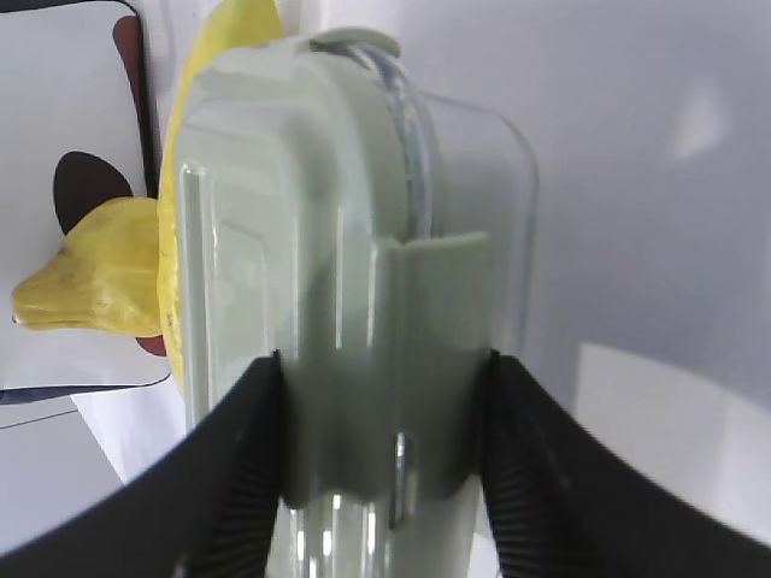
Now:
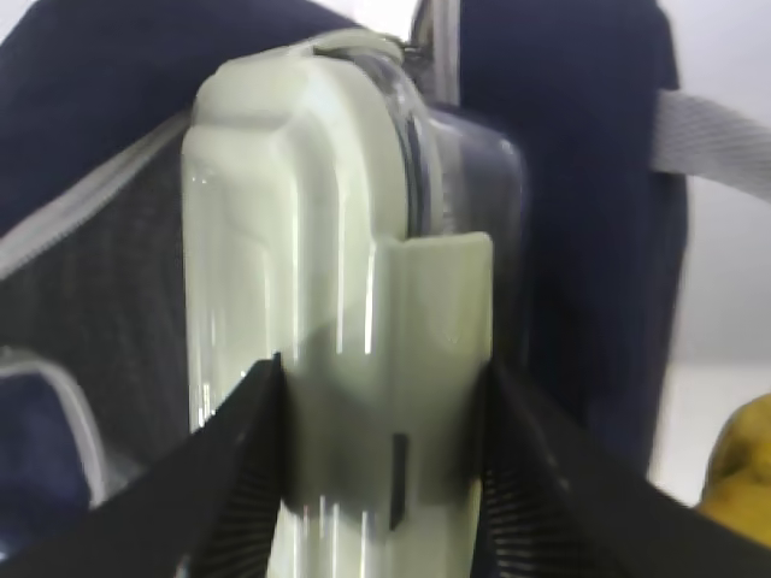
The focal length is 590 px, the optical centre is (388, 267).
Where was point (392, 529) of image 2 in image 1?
moved
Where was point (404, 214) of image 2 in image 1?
moved
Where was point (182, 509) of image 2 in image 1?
on the gripper
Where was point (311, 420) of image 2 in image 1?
moved
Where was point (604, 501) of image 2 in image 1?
on the gripper
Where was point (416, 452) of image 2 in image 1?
moved
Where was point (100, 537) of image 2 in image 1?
on the gripper
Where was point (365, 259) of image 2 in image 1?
moved
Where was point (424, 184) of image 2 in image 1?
moved
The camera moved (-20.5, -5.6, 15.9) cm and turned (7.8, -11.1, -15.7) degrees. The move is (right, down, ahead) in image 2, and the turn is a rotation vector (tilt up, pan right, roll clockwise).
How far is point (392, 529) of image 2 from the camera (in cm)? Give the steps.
Same point in image 1: it moved, so can't triangulate
Estimated depth ≈ 10.2 cm
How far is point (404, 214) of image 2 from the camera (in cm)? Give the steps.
Same point in image 1: it moved, so can't triangulate
Estimated depth ≈ 9.4 cm
